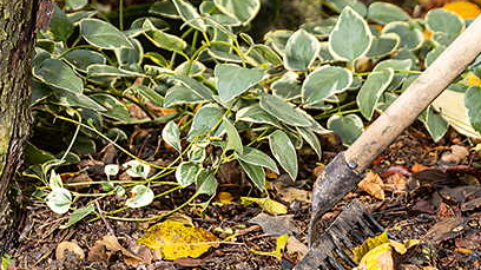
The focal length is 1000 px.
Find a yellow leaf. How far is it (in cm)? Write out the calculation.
Location: (178, 239)
Endpoints: (139, 237), (218, 243)
Apparent size = √((218 − 139)² + (243 − 237)²) = 79 px
Actual size ≈ 8.6 cm
Distance = focal length × actual size / apparent size = 1000 × 8.6 / 79 = 108.9 cm
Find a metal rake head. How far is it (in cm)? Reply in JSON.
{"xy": [325, 262], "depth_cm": 102.1}
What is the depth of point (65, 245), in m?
1.067
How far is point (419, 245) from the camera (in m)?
1.073
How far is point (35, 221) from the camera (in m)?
1.100
